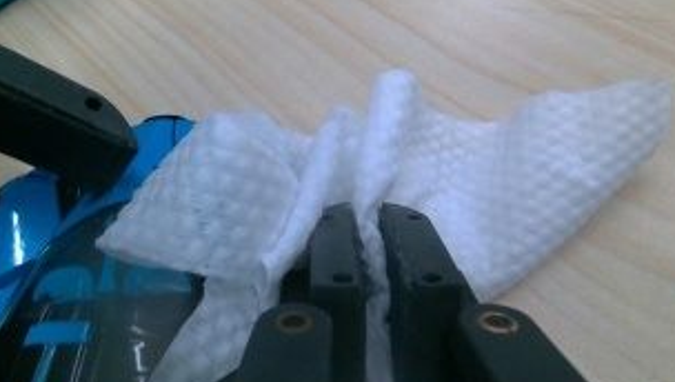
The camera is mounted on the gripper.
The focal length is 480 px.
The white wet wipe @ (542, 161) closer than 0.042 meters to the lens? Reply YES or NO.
NO.
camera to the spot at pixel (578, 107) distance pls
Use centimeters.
10.2
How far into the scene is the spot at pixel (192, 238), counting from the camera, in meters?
0.079
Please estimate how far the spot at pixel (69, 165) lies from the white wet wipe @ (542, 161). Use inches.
3.9
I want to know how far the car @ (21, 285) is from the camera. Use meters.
0.093
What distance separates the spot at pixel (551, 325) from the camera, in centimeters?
10.5
